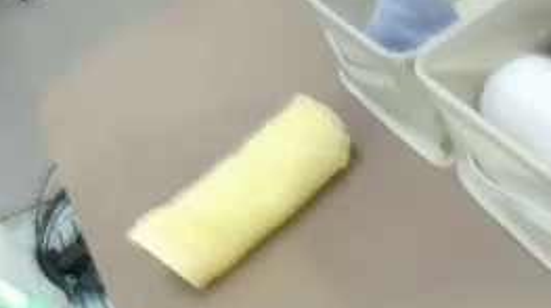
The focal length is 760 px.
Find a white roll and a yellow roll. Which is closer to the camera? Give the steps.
White roll: pixel (535, 99), depth: about 61.5 cm
Yellow roll: pixel (204, 231), depth: about 69.6 cm
Comparison: 61.5 < 69.6
Closer to the camera: white roll
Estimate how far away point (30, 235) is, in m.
1.104
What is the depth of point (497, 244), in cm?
64.6
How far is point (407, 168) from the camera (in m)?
0.735
